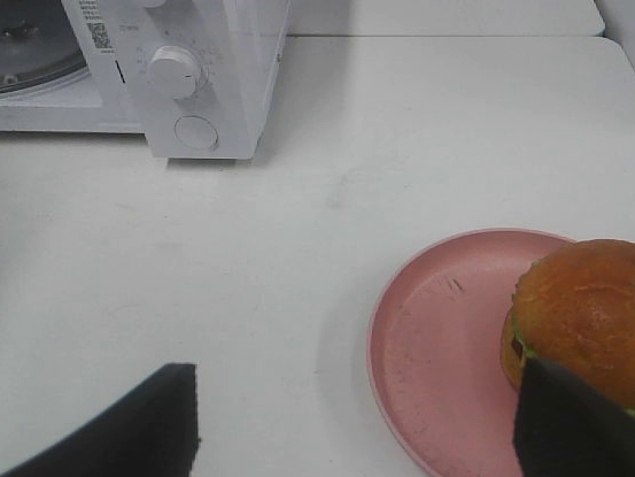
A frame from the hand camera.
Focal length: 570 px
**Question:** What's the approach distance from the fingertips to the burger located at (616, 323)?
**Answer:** 15 centimeters

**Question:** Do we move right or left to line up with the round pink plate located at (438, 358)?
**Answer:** right

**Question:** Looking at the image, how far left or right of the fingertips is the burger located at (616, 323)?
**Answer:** right by 13 centimeters

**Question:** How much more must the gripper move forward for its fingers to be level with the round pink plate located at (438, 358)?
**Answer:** 24 centimeters

